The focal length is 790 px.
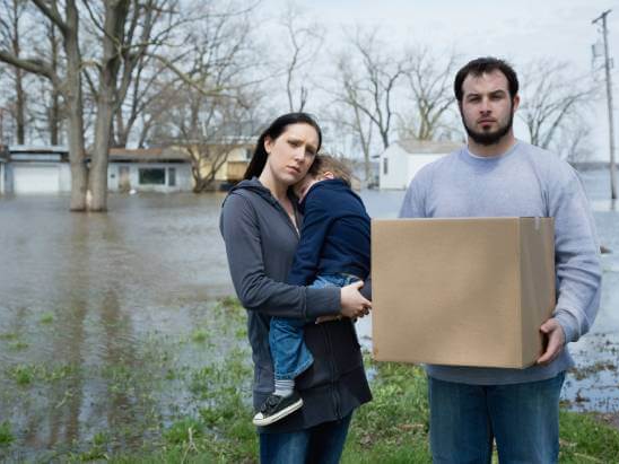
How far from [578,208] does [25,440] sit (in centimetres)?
362

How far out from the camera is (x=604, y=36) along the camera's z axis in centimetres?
4192

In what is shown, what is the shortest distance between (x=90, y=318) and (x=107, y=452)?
4.61 m

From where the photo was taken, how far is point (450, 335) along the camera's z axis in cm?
244

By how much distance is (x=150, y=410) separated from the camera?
5341mm

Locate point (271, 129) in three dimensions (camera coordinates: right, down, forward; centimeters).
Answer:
(-13, -37, 281)

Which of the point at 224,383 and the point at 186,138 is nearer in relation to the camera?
the point at 224,383

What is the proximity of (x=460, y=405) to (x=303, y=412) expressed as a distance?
562 mm

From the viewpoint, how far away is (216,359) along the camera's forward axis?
6872mm

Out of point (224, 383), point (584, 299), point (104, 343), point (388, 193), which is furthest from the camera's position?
point (388, 193)

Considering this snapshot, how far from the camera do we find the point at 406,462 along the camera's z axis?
4109mm

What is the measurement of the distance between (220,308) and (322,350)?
7141 millimetres

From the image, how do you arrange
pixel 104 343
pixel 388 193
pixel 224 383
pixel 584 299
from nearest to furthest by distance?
pixel 584 299 → pixel 224 383 → pixel 104 343 → pixel 388 193

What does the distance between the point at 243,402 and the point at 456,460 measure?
2.84m

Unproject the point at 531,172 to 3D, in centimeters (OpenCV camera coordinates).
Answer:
(76, -20, 269)

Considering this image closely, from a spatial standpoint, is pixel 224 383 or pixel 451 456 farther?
pixel 224 383

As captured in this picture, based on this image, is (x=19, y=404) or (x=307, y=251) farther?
(x=19, y=404)

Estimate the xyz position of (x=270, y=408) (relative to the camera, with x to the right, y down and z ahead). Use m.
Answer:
(-0.13, 0.58, 2.60)

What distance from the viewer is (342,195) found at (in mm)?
2701

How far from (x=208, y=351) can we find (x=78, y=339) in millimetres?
1471

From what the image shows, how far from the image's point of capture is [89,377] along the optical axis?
6.28m

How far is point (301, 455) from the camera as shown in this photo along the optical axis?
2.68 m

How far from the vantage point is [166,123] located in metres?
58.0
